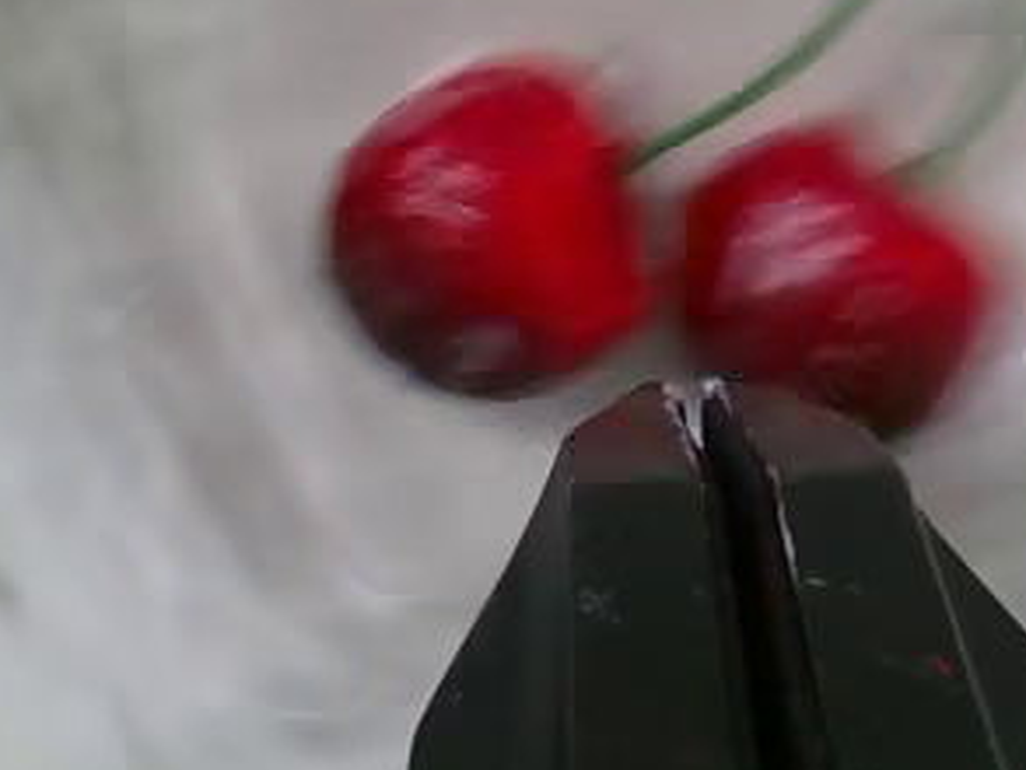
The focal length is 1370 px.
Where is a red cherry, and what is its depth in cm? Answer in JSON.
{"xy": [484, 218], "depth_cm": 12.8}
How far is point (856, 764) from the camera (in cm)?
6.0
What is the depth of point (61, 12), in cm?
13.5
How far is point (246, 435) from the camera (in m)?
0.147
